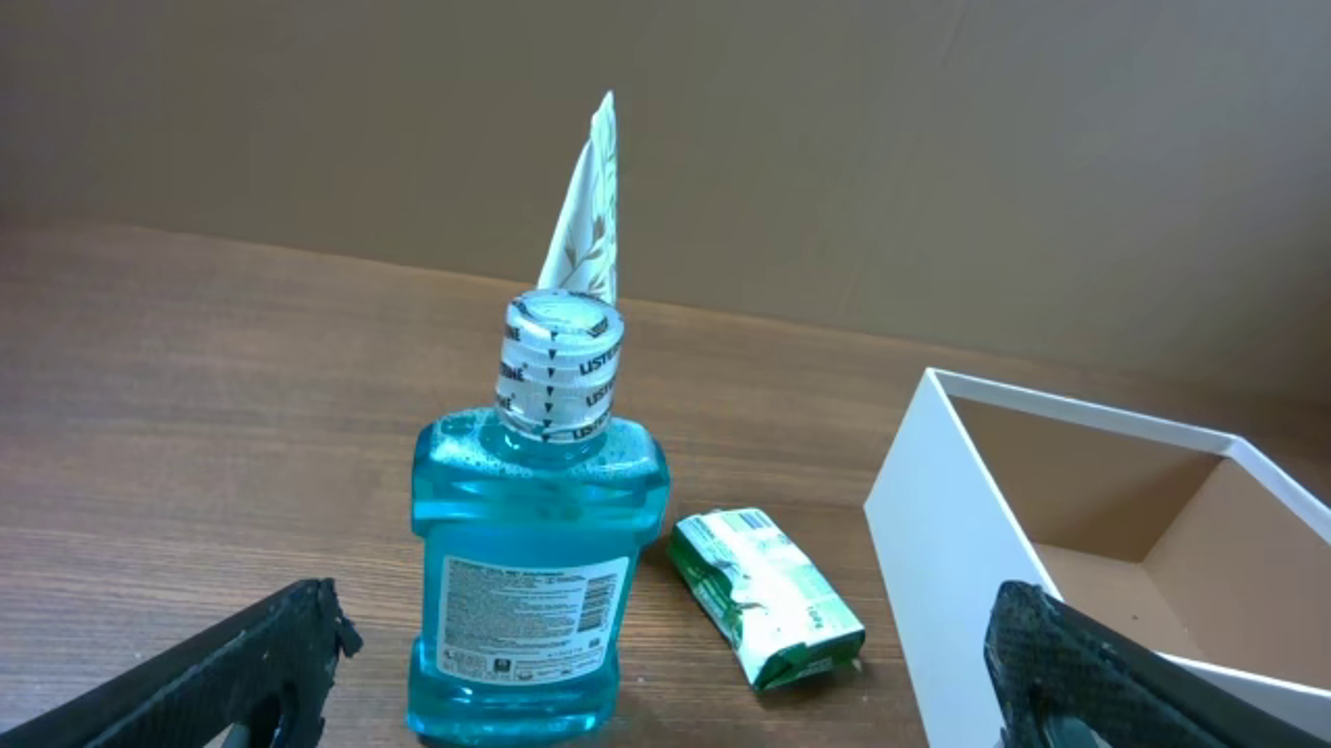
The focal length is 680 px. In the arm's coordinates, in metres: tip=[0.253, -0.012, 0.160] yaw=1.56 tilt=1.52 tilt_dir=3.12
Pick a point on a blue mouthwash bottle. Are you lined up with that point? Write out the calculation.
Blue mouthwash bottle: pixel (520, 572)
Going straight down, the gripper lands: below the picture
Gap right in the picture ~ -0.027 m
Gap up in the picture ~ 0.077 m
Picture right, in the arm's axes = (cos(yaw), sin(yaw)) = (cos(1.56), sin(1.56)) = (0.011, 1.000)
Picture up, in the arm's axes = (-sin(yaw), cos(yaw)) = (-1.000, 0.011)
Move = gap right * picture right + gap up * picture up = -0.027 * (0.011, 1.000) + 0.077 * (-1.000, 0.011) = (-0.077, -0.026) m
Goal = tip + move = (0.253, -0.012) + (-0.077, -0.026) = (0.176, -0.038) m
Length of the move = sqrt((-0.077)**2 + (-0.026)**2) = 0.081 m
Lined up (within 0.02 m)? 0.081 >= 0.02, so no
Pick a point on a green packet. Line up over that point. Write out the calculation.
Green packet: pixel (768, 595)
Going straight down, the gripper lands: below the picture
Gap right in the picture ~ 0.076 m
Gap up in the picture ~ 0.147 m
Picture right, in the arm's axes = (cos(yaw), sin(yaw)) = (cos(1.56), sin(1.56)) = (0.011, 1.000)
Picture up, in the arm's axes = (-sin(yaw), cos(yaw)) = (-1.000, 0.011)
Move = gap right * picture right + gap up * picture up = 0.076 * (0.011, 1.000) + 0.147 * (-1.000, 0.011) = (-0.146, 0.078) m
Goal = tip + move = (0.253, -0.012) + (-0.146, 0.078) = (0.107, 0.066) m
Length of the move = sqrt((-0.146)**2 + 0.078**2) = 0.166 m
Lined up before moving (within 0.02 m)? 0.166 >= 0.02, so no
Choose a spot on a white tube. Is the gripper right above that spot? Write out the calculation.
White tube: pixel (587, 208)
Going straight down, the gripper lands: below the picture
Gap right in the picture ~ -0.030 m
Gap up in the picture ~ 0.188 m
Picture right, in the arm's axes = (cos(yaw), sin(yaw)) = (cos(1.56), sin(1.56)) = (0.011, 1.000)
Picture up, in the arm's axes = (-sin(yaw), cos(yaw)) = (-1.000, 0.011)
Move = gap right * picture right + gap up * picture up = -0.030 * (0.011, 1.000) + 0.188 * (-1.000, 0.011) = (-0.188, -0.028) m
Goal = tip + move = (0.253, -0.012) + (-0.188, -0.028) = (0.065, -0.040) m
Length of the move = sqrt((-0.188)**2 + (-0.028)**2) = 0.190 m
Lined up (within 0.02 m)? 0.190 >= 0.02, so no
